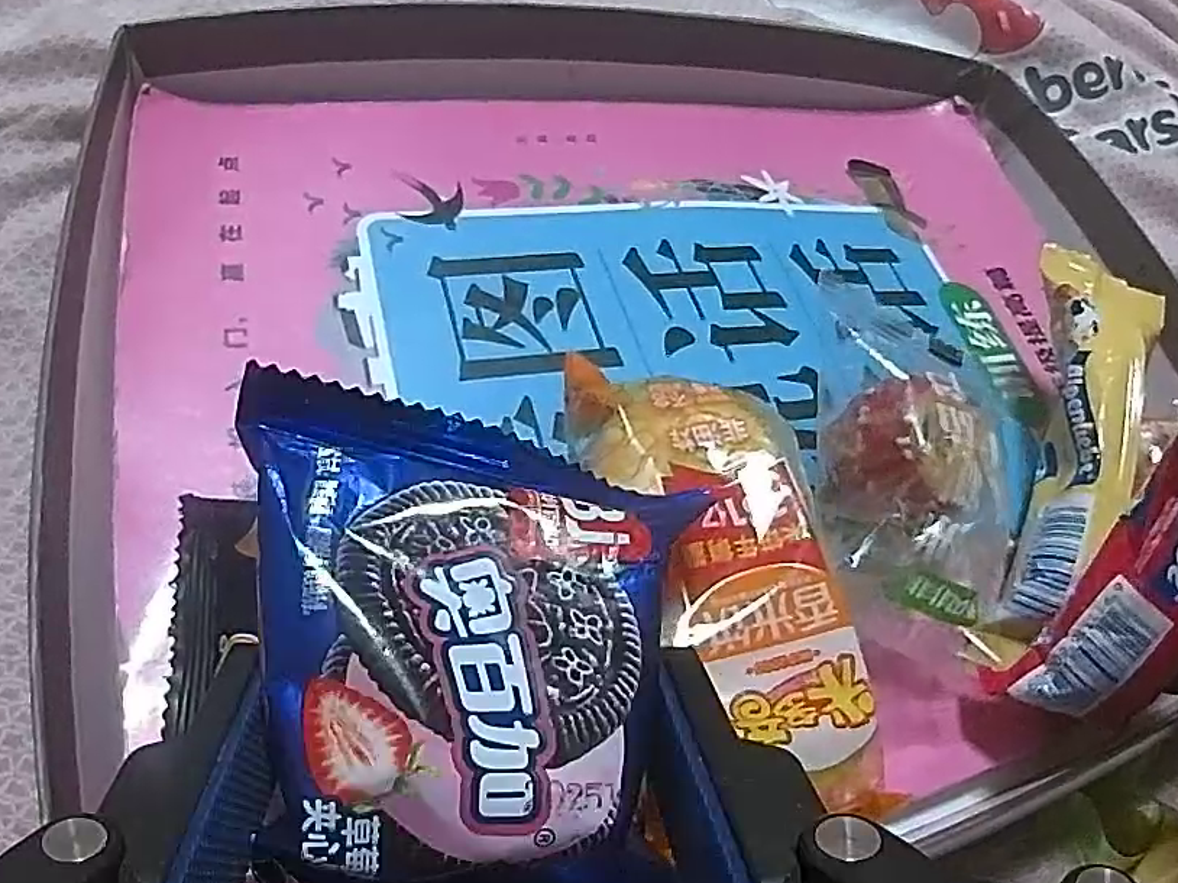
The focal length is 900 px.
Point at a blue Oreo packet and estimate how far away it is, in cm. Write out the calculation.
Position in the image: (453, 592)
Opposite edges: (263, 650), (659, 668)
Apparent span = √((659 − 263)² + (668 − 650)²) = 396 px
True span ≈ 4.9 cm
Distance from the camera = focal length × true span ÷ apparent span = 900 × 4.9 ÷ 396 = 11.1 cm
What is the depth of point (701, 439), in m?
0.15
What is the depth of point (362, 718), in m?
0.10
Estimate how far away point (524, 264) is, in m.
0.21
